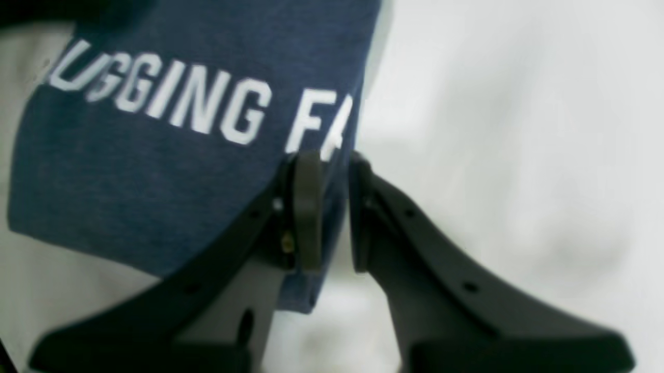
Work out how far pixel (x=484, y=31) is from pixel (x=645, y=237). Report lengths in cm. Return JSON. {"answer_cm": 13.6}
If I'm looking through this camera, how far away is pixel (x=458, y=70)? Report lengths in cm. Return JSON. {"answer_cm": 16.5}
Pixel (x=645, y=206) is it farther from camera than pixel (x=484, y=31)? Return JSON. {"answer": false}
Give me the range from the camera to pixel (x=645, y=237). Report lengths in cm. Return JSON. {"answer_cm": 13.6}
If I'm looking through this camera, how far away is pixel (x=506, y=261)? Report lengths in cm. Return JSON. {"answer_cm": 14.6}
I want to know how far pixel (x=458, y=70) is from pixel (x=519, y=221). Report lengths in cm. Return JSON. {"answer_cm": 9.1}
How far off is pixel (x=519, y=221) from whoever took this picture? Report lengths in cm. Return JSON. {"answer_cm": 14.8}
